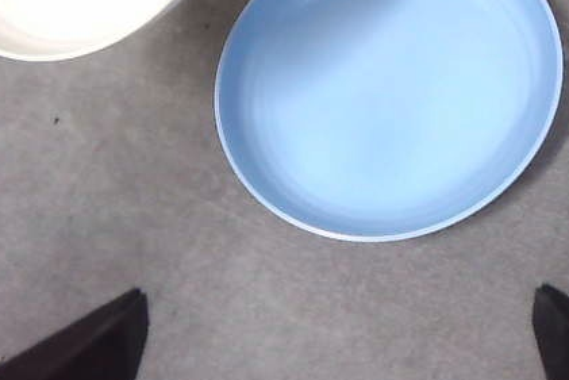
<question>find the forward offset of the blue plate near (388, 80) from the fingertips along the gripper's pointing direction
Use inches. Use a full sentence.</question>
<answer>Only counting the approach direction, the blue plate near (388, 80) is forward of the fingertip plane by 10 in.</answer>
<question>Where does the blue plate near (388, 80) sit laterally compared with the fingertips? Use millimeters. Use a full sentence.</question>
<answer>The left/right gap between the gripper fingers and the blue plate near (388, 80) measures 28 mm right.</answer>
